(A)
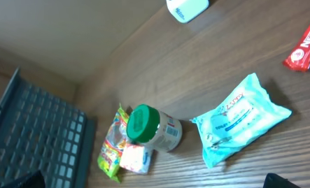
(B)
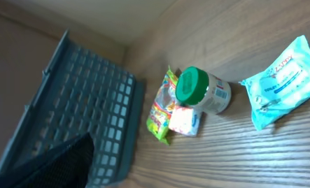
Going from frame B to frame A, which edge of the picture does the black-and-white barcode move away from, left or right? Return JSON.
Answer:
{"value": "right"}
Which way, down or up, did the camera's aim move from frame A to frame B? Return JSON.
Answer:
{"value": "down"}
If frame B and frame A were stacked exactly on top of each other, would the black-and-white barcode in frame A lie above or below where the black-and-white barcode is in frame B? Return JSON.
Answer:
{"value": "below"}
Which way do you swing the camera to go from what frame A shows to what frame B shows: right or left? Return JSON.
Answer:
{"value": "left"}
